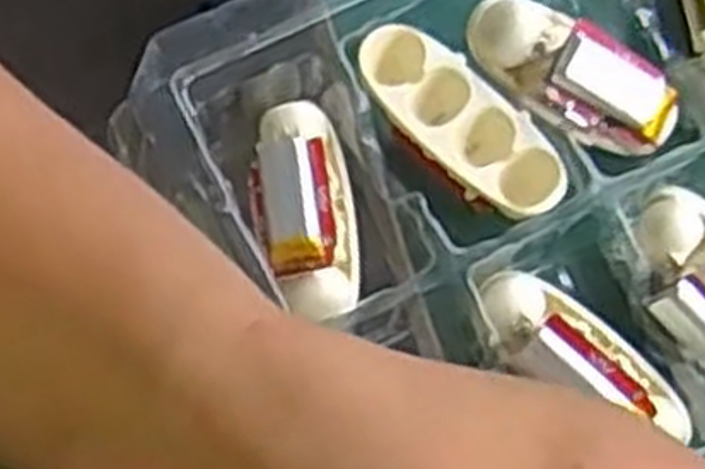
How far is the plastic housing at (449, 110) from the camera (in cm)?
33.3
